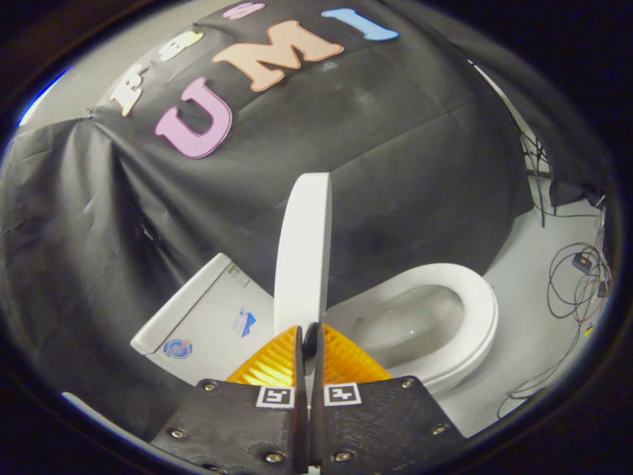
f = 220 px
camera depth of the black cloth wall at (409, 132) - 53.9 centimetres
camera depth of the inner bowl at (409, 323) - 44.3 centimetres
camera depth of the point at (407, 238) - 67.7 centimetres
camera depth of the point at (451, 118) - 48.1 centimetres
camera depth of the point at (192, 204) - 74.6 centimetres
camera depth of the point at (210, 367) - 26.6 centimetres
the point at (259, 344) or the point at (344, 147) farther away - the point at (344, 147)
